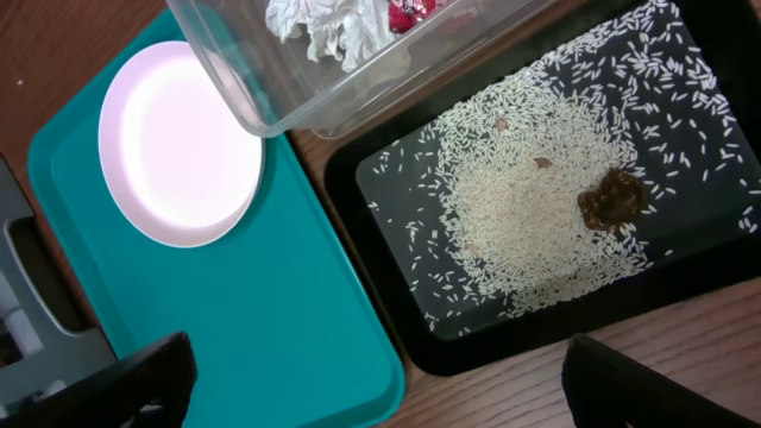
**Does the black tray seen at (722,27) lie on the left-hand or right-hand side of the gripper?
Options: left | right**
right

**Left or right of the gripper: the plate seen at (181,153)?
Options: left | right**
left

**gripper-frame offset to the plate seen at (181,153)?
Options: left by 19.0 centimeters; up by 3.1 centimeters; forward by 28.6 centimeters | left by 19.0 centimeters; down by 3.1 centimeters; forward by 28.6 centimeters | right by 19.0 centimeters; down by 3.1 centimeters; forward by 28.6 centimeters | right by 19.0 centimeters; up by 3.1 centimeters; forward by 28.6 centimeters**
left by 19.0 centimeters; down by 3.1 centimeters; forward by 28.6 centimeters

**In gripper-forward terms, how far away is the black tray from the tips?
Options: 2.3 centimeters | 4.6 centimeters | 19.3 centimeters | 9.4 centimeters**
19.3 centimeters

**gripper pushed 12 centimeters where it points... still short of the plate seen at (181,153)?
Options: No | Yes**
Yes

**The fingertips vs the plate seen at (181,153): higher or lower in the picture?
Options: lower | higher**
lower

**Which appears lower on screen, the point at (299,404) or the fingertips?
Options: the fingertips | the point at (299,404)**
the point at (299,404)

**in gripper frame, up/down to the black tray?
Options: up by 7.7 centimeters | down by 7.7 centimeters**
up by 7.7 centimeters

